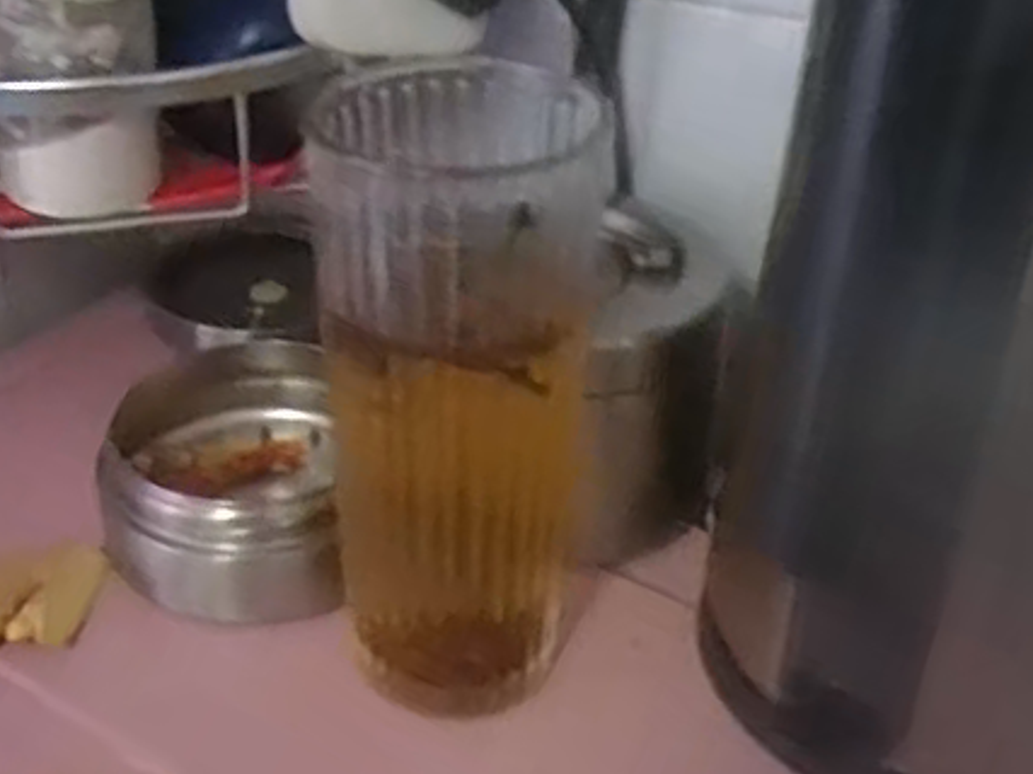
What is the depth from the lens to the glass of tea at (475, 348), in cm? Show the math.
Edges: (458, 56), (458, 716)
Actual size across the line of sight: about 20.2 cm
Size in pixels = 716 - 56 = 660 px
Focal length: about 1380 px
Depth = focal length * actual size / size in pixels = 1380 * 20.2 / 660 = 42.2 cm
